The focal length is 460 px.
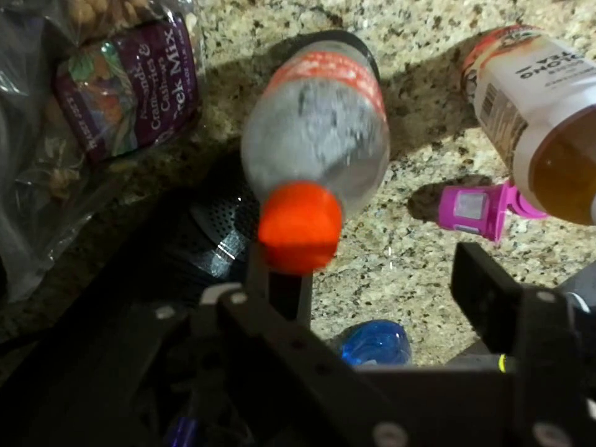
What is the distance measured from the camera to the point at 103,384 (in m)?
0.087

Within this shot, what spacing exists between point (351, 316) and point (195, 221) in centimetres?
19.6

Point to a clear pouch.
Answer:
[94, 112]

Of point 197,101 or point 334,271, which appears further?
point 334,271

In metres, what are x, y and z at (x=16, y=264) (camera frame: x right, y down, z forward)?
(-0.148, 0.022, 0.235)

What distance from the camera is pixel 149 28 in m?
0.265

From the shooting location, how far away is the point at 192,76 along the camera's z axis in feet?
1.000

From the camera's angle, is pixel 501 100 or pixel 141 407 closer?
pixel 141 407

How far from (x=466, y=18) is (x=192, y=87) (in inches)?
7.60

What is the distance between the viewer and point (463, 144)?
0.366 metres

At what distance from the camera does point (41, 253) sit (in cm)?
25.4

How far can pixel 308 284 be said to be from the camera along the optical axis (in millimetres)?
422

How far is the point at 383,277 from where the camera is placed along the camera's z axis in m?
0.447

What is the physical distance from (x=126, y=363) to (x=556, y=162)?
0.187 meters

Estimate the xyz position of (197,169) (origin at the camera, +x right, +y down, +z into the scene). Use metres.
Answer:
(-0.090, -0.048, 0.402)

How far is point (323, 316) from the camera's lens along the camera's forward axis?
48.4 centimetres

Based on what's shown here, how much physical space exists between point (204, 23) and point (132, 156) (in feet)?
0.391
